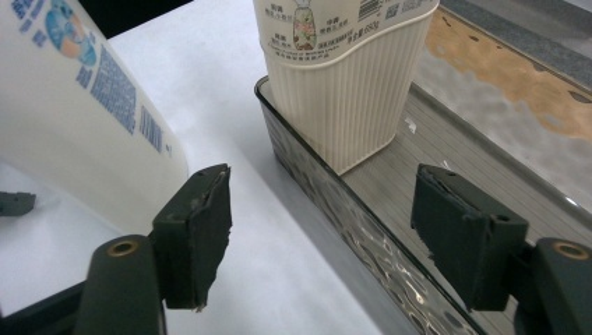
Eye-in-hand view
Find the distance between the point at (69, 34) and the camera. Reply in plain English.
The scene depth at the point at (69, 34) is 0.133 m.

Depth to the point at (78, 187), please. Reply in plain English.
The range from the camera to the point at (78, 187) is 0.157 m.

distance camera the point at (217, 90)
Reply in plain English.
Relative to the camera, the point at (217, 90) sits at a depth of 0.303 m.

